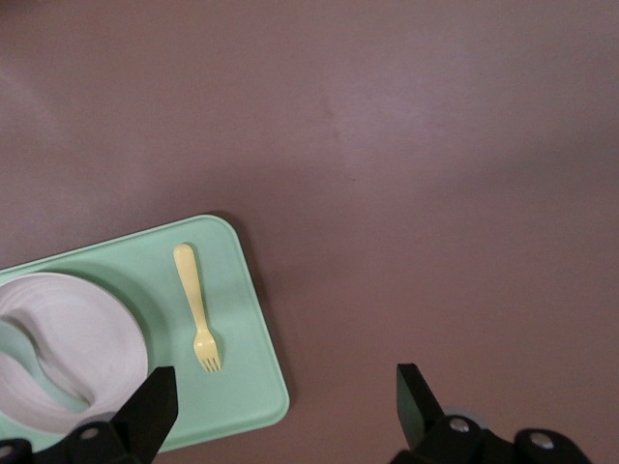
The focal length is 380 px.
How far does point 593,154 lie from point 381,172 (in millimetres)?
231

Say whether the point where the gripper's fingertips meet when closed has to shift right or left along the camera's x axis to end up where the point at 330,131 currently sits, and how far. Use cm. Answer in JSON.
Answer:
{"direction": "right", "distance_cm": 3.0}

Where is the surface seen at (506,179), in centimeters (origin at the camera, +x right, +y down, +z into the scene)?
(21.2, -5.9, 40.7)

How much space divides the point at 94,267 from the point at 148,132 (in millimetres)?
162

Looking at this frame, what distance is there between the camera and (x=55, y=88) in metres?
0.379

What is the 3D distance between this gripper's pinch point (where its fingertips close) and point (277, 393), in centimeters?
32.1

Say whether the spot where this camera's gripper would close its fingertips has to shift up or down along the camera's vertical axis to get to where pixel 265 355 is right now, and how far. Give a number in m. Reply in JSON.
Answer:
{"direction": "down", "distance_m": 0.084}

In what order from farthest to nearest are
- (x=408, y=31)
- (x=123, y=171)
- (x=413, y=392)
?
(x=123, y=171)
(x=408, y=31)
(x=413, y=392)

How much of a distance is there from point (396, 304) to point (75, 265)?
1.198ft

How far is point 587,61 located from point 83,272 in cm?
58.4

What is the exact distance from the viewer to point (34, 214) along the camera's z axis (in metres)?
0.406

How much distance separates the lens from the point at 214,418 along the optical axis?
1.507ft

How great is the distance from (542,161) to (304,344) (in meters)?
0.336

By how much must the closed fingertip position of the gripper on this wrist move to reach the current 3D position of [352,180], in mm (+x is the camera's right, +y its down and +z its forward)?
(55, -117, 241)

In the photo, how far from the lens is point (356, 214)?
1.353 feet

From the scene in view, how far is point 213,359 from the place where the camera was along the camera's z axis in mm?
439

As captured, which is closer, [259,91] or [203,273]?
[259,91]

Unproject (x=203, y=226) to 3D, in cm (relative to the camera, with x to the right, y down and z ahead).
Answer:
(-11.8, -0.7, 40.8)

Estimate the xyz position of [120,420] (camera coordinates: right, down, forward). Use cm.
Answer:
(-5.9, 5.8, 11.4)

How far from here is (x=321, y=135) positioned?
15.49 inches

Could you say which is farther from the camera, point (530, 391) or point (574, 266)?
point (530, 391)

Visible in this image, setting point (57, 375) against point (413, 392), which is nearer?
point (413, 392)

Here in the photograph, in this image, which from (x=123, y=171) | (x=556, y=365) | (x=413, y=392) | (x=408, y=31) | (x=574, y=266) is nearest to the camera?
(x=413, y=392)

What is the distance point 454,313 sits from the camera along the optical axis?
44.0 centimetres

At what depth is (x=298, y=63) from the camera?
0.378 meters

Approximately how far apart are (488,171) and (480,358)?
225mm

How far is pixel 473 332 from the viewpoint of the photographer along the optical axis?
0.446 m
